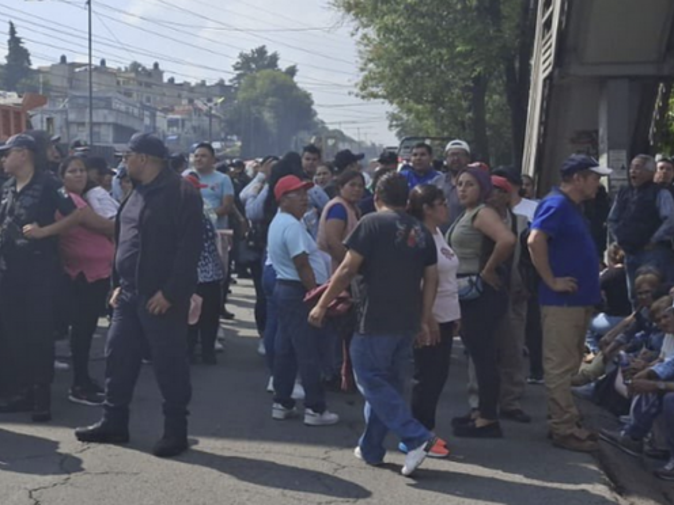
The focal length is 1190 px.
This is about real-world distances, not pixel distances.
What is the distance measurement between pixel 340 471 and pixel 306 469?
22cm

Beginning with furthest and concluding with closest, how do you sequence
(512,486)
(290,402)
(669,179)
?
(669,179) → (290,402) → (512,486)

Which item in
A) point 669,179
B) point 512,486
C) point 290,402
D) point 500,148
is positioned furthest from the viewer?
point 500,148

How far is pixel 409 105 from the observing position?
116ft

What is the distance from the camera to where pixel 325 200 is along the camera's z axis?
35.7ft

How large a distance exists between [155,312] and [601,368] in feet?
14.1

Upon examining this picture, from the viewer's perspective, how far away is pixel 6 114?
663 inches

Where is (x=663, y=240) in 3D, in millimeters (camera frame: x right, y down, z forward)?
(2828, -100, 10211)

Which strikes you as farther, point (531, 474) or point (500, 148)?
point (500, 148)

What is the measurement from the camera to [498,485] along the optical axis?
22.9 feet

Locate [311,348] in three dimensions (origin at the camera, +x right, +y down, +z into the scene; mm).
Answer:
(-179, 683, 8457)

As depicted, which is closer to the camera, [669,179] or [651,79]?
[669,179]

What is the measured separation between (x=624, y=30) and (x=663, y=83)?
1.03 meters

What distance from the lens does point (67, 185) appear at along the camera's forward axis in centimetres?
964

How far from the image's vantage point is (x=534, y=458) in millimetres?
7678

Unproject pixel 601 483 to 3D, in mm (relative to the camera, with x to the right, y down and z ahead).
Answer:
(1585, 1389, 7083)

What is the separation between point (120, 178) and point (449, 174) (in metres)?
3.37

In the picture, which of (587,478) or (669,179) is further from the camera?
(669,179)

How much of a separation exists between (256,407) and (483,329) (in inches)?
81.4

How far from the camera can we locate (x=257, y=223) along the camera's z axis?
11179 millimetres

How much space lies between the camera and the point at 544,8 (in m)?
16.5

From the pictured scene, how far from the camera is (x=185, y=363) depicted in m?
7.56

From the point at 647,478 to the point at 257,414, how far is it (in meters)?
2.88
